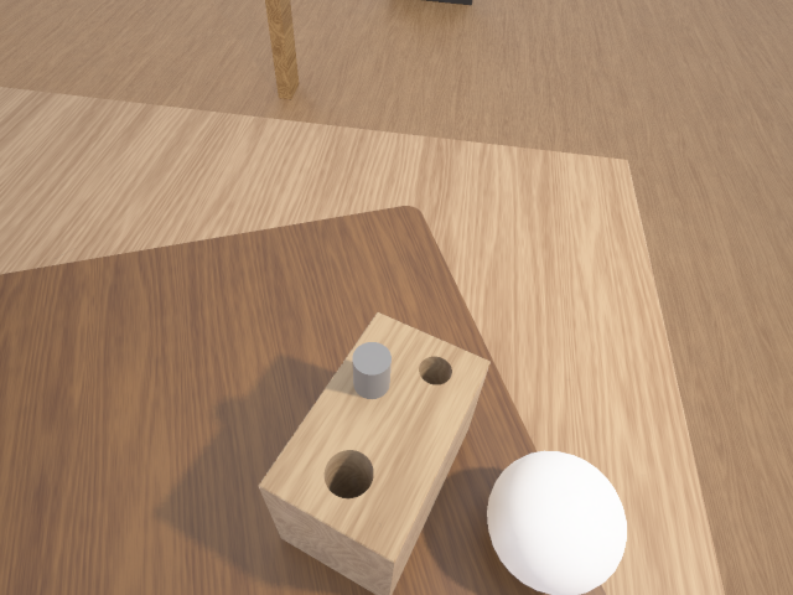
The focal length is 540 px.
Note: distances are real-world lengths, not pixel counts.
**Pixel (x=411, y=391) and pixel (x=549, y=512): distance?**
approximately 8.2 centimetres

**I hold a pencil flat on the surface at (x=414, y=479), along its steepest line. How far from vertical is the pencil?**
approximately 90°

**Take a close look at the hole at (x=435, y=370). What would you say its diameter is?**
approximately 1.7 centimetres

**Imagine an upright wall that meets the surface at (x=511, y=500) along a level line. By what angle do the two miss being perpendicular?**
approximately 52°

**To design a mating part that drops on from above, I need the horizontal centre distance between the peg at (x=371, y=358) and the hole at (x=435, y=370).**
approximately 3.3 centimetres

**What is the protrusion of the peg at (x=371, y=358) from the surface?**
approximately 2.2 centimetres

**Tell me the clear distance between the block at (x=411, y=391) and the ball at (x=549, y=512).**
approximately 2.6 centimetres

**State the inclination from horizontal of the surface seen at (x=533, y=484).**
approximately 34°

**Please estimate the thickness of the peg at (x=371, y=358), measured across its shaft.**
approximately 1.8 centimetres

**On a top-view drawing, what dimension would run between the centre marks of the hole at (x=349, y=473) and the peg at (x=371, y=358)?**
approximately 4.6 centimetres

